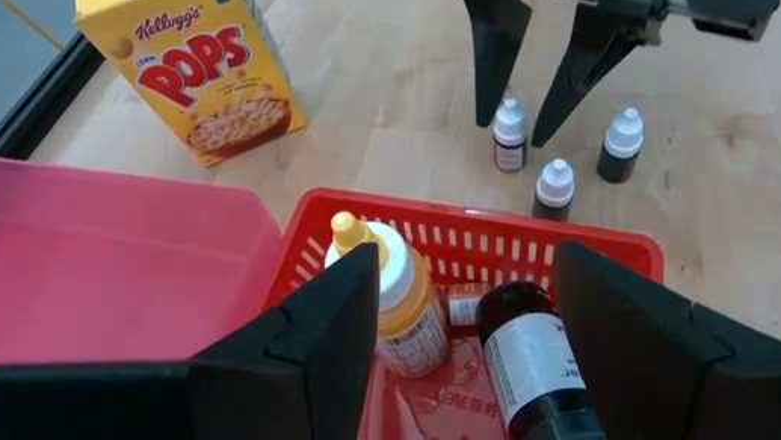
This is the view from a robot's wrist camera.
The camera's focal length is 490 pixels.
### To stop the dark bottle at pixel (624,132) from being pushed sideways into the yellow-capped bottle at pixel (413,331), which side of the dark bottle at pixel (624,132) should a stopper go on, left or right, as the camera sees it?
Left

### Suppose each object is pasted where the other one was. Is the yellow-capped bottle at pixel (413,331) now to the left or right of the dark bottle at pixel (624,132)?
Right

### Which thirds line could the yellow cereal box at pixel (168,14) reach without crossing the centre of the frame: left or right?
Left

